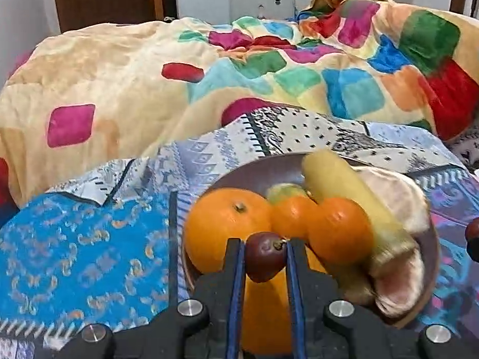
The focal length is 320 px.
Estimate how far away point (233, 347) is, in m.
0.07
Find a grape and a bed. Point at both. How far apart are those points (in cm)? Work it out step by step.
Grape: pixel (265, 255), depth: about 11.4 cm
Bed: pixel (71, 248), depth: about 23.4 cm
Offset across the image: about 17.6 cm
Depth offset = 23.4 - 11.4 = 12.0 cm
Straight-line distance = sqrt(offset across the image^2 + depth offset^2) = sqrt(17.6^2 + 12.0^2) = 21.3 cm
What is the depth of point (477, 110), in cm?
54.4
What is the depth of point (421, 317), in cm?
18.6
